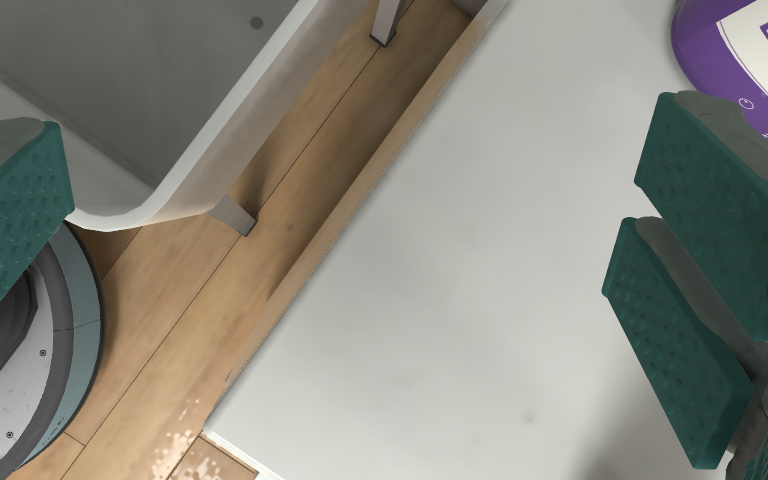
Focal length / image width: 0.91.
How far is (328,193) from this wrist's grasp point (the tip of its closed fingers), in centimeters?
109.9

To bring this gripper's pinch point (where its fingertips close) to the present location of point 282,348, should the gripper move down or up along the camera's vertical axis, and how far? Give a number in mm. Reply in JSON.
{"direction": "down", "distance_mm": 65}

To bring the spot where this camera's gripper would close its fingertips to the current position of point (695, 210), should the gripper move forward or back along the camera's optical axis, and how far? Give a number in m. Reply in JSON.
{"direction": "back", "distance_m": 0.018}

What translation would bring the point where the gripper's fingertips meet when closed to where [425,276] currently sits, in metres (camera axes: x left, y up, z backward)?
(-0.028, -0.028, -0.248)

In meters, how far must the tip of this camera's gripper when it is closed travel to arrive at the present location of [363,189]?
0.370

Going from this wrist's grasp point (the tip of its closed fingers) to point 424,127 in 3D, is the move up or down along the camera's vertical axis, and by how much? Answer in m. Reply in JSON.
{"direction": "up", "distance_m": 0.053}

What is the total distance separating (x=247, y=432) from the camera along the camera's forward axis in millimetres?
364

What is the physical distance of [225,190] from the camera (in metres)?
0.650

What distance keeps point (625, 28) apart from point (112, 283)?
991 mm

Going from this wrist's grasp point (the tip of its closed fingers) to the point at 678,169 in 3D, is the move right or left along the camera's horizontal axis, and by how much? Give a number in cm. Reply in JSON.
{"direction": "right", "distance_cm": 5.5}

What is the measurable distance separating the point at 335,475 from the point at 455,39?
3.358 ft

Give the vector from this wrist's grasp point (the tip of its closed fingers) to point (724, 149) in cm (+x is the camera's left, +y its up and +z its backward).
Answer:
(-5.7, 0.6, 2.5)

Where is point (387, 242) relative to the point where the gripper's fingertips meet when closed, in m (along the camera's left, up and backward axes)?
(-0.008, -0.009, -0.246)

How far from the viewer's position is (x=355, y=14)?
0.658m

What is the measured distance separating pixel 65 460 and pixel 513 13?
1085mm

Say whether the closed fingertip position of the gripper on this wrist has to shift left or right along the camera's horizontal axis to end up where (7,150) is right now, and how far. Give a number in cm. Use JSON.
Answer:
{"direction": "left", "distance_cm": 5.6}

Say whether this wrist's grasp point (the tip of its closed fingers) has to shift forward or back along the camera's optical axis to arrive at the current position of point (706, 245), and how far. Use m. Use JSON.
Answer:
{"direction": "back", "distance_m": 0.023}

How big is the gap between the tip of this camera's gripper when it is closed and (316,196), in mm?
1097

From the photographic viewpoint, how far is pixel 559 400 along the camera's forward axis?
386mm

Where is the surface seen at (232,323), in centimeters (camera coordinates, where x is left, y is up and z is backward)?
(25.7, -14.2, -119.6)
